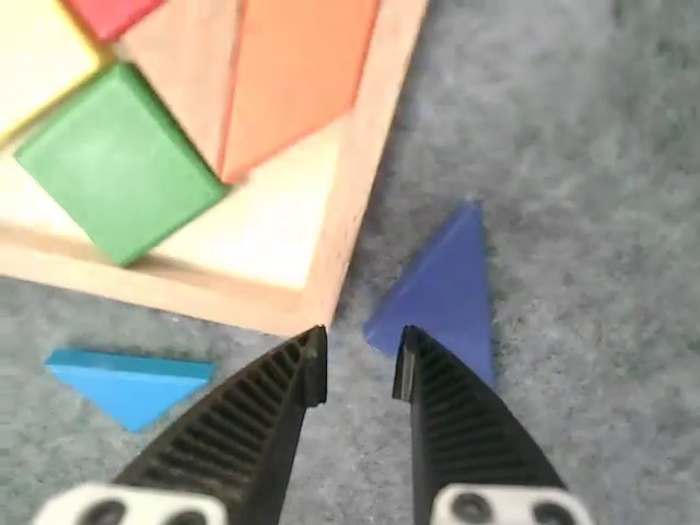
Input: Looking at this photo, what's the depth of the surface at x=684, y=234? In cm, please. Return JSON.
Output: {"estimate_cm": 13.1}
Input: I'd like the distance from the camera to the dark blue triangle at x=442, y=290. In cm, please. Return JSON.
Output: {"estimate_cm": 13.3}
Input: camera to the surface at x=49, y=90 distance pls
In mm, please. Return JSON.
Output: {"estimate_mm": 103}
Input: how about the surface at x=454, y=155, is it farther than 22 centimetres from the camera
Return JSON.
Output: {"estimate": false}
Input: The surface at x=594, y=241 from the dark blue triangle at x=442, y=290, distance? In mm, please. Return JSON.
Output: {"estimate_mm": 42}
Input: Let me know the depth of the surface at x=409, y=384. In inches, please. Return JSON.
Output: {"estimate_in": 4.3}
